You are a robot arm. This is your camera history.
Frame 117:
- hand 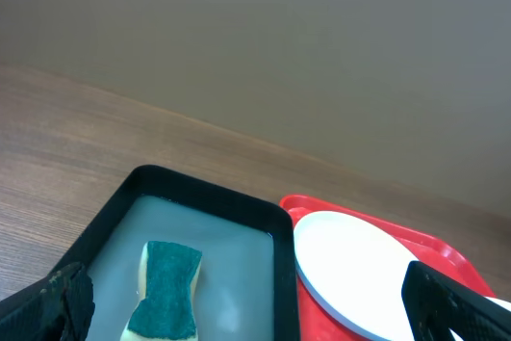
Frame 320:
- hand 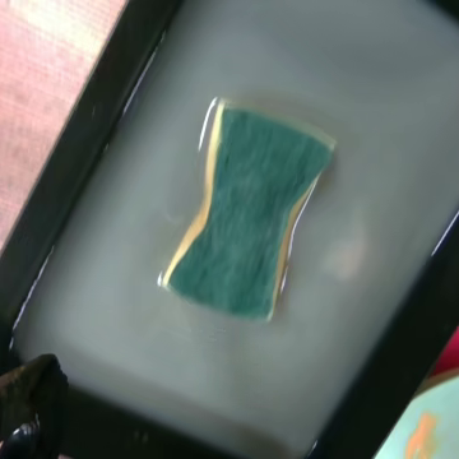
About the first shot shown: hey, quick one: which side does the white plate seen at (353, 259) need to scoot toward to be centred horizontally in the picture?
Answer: left
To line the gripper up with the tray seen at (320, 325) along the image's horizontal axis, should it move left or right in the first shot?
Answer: right
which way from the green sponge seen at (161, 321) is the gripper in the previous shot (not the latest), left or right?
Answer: right
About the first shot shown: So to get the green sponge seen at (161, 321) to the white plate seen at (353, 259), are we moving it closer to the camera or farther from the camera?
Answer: farther
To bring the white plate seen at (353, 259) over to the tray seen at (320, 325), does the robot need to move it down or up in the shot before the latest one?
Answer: down
